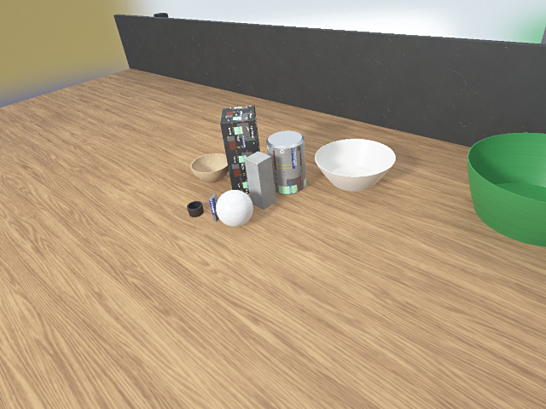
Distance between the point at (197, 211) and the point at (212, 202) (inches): 2.1
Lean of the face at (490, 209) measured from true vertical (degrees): 17
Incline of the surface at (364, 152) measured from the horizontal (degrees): 58
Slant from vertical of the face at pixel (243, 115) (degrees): 90
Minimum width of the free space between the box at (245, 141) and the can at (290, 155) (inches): 0.6
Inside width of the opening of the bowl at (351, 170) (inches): 6.2
